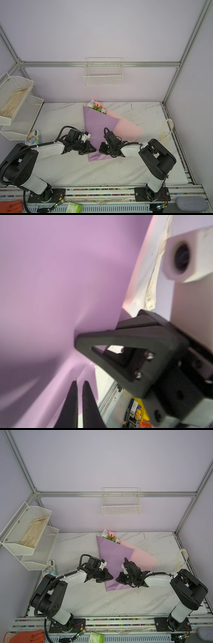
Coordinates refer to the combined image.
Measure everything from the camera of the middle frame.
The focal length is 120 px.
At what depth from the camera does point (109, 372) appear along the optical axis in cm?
12.1

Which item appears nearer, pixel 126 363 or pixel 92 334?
pixel 92 334

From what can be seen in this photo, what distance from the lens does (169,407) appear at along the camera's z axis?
0.356 ft

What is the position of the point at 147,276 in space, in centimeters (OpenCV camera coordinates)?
(11.5, -12.6, 39.1)

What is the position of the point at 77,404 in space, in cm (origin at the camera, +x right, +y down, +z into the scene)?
(-1.8, 4.7, 7.0)

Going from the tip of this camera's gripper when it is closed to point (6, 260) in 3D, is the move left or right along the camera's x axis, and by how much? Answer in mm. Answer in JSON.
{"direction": "left", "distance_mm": 23}

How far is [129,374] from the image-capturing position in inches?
5.03

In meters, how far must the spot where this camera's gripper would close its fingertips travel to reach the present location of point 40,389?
0.04

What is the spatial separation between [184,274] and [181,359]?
2.50 inches

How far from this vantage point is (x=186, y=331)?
0.406 feet

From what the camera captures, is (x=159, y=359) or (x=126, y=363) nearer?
(x=159, y=359)

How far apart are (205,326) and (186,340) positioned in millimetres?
16

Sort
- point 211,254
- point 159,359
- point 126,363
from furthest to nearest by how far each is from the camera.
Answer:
point 126,363, point 159,359, point 211,254

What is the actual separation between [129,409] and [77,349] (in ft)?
2.59

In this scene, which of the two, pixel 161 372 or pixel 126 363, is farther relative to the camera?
pixel 126 363

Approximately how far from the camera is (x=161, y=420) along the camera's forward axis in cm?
10.5

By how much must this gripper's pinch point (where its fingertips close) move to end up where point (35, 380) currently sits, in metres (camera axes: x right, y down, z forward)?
(-0.041, -0.002, 0.002)

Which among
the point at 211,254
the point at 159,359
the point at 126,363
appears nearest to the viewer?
the point at 211,254

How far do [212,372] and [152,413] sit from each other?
0.05 metres

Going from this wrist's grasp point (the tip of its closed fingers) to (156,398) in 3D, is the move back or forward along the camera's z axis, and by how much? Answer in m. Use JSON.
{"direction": "forward", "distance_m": 0.020}

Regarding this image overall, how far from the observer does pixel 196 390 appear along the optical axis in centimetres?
9.7

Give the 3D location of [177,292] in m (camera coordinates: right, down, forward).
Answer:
(0.062, -0.025, 0.125)

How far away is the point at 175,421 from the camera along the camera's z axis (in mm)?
104

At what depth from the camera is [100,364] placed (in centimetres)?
11.8

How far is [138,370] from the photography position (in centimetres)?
12.0
